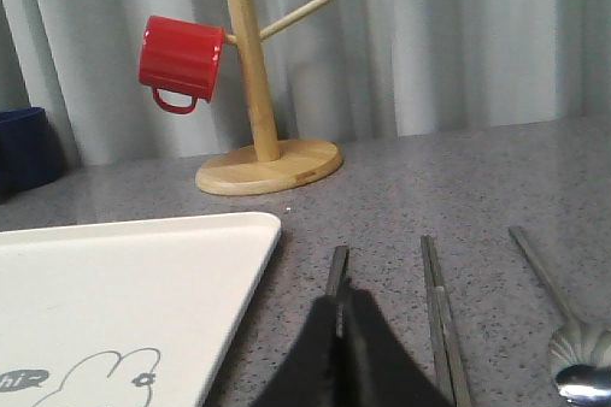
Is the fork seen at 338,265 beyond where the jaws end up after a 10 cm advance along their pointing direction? Yes
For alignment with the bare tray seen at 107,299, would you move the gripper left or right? Confirmed: left.
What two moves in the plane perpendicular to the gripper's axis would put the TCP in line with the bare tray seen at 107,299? Shift 14.9 cm to the left and 13.9 cm down.
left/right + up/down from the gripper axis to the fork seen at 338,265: In the gripper's frame, pointing the fingers straight at the fork seen at 338,265 calls for a shift of 0.1 cm to the left and 12.1 cm down.
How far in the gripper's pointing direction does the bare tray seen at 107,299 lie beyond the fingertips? 23.3 cm in the pointing direction.
